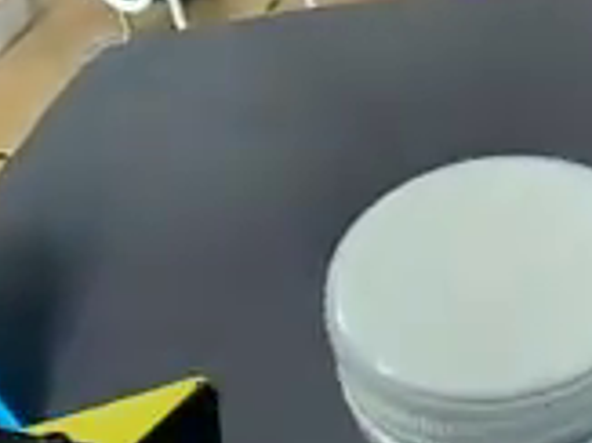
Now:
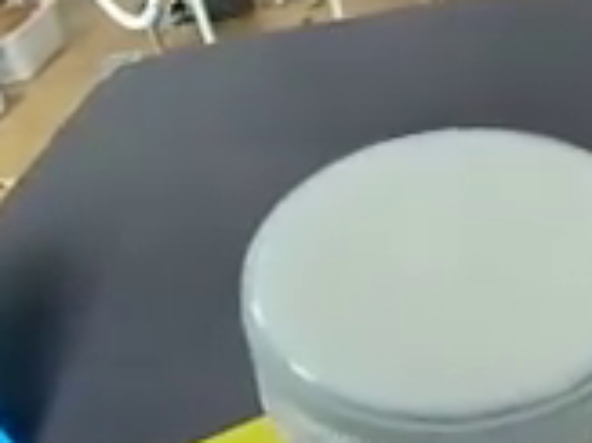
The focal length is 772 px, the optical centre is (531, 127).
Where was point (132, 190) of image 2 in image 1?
[126, 173]
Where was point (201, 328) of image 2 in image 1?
[204, 310]
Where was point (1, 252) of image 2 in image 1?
out of view
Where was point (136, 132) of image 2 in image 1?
[126, 115]
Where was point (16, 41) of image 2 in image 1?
out of view
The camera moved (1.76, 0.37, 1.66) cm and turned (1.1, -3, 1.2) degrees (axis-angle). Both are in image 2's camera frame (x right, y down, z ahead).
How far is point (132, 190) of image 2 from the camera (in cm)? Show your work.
In image 1: (126, 173)
Lens distortion: too large to triangulate
Estimated depth ≈ 45.3 cm
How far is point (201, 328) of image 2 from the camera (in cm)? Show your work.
In image 1: (204, 310)
Lens distortion: too large to triangulate
Estimated depth ≈ 34.0 cm
